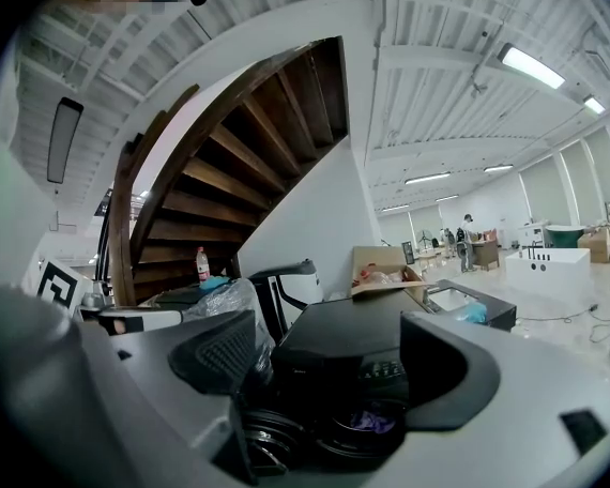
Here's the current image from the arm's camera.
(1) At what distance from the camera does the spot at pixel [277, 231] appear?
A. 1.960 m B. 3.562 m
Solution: A
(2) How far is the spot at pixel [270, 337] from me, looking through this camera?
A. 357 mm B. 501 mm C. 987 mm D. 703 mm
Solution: C
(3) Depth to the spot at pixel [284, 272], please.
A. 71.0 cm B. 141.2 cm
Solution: B
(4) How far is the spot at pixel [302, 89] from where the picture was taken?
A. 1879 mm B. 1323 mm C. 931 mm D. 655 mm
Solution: C
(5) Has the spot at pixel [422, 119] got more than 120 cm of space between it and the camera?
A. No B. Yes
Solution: B
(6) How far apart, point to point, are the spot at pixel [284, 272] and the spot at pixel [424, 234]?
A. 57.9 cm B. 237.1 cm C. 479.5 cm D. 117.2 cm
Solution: C
